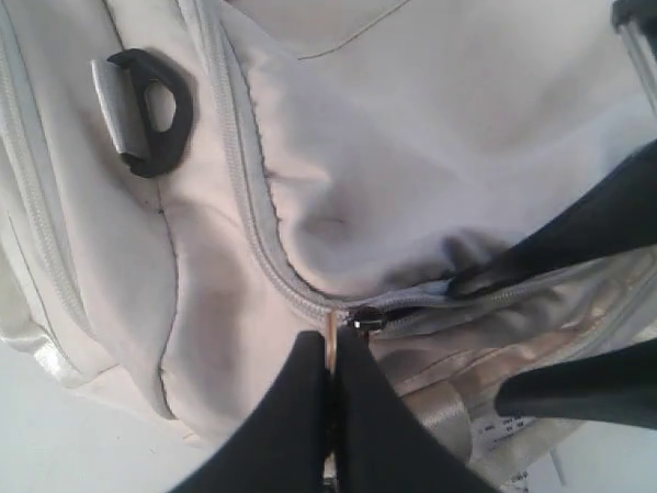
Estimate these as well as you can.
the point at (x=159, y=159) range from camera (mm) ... 207
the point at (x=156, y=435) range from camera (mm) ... 340
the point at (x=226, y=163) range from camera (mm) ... 203
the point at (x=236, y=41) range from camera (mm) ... 206
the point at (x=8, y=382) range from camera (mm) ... 338
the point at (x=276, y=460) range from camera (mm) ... 71
